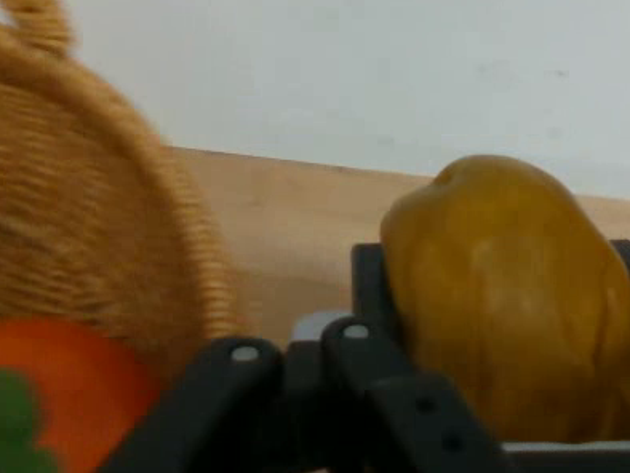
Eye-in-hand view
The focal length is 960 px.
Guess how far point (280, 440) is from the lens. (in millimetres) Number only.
143
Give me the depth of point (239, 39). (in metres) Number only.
0.401
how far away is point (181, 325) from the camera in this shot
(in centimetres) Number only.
31.5
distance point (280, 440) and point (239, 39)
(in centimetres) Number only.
28.3
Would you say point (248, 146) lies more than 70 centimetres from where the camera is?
No.
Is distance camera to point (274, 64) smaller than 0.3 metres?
No.
